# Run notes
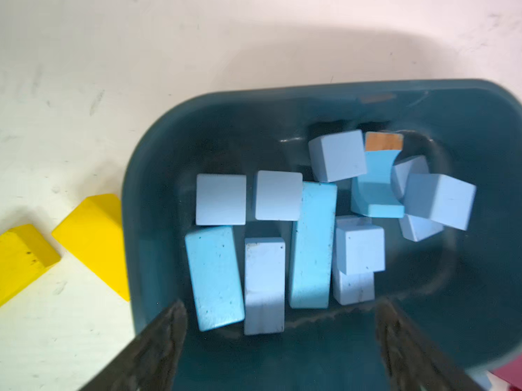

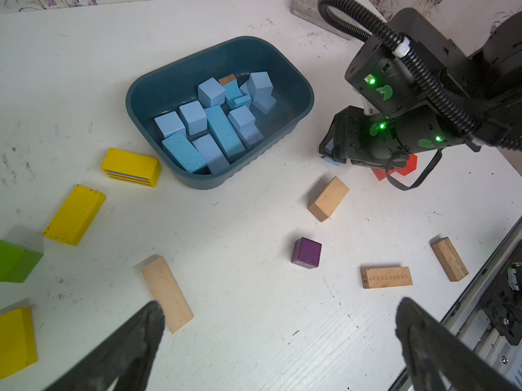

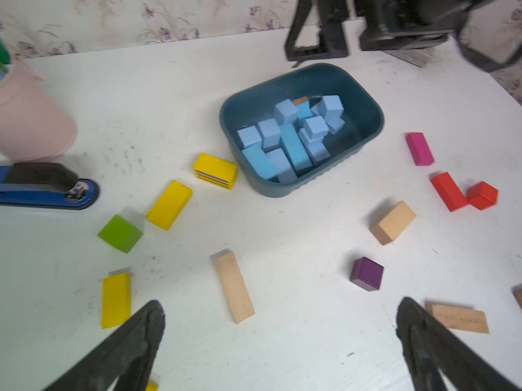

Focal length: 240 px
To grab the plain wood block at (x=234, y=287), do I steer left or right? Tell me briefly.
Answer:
Left, no doubt.
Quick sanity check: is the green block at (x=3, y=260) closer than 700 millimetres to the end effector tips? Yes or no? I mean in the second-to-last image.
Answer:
Yes.
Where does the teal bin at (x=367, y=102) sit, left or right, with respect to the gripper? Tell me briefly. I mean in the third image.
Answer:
From what I can see, right.
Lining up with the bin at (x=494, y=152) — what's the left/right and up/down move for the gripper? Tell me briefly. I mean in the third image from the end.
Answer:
157 millimetres right and 25 millimetres up in the gripper frame.
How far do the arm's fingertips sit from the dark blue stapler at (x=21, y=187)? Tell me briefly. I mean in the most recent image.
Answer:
roughly 358 millimetres
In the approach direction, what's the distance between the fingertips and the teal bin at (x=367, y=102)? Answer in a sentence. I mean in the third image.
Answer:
I'd say 350 millimetres.
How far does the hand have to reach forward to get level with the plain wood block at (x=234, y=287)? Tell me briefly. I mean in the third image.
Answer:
Approx. 138 millimetres.
